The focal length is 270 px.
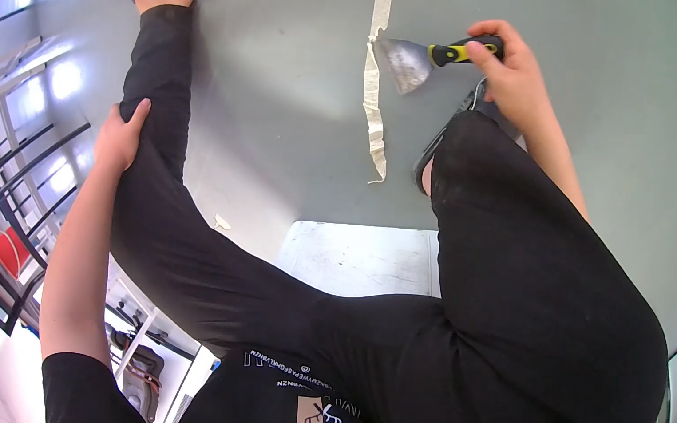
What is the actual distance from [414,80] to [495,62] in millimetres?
151

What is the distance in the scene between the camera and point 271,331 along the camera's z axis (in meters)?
0.341

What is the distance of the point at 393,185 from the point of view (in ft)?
1.745

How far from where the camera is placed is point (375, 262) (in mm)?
531

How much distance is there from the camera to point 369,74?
1.339 feet

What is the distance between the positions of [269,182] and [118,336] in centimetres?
208.5

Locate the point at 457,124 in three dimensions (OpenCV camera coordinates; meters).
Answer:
(0.148, -0.106, 0.302)

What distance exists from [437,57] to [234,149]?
1.492 feet

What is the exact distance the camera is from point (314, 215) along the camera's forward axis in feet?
2.092

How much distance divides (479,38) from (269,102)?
384 millimetres

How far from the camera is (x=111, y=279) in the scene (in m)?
1.080

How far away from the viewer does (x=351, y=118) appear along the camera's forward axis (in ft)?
1.532

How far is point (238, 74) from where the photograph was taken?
0.444 meters

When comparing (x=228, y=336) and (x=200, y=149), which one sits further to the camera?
(x=200, y=149)

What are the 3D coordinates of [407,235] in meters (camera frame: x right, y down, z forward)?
(0.148, 0.053, 0.577)

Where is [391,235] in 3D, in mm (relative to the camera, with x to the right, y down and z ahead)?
(116, 52, 584)

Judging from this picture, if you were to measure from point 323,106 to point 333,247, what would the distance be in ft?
0.939

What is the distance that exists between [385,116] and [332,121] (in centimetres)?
9.8

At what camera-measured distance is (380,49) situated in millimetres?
372
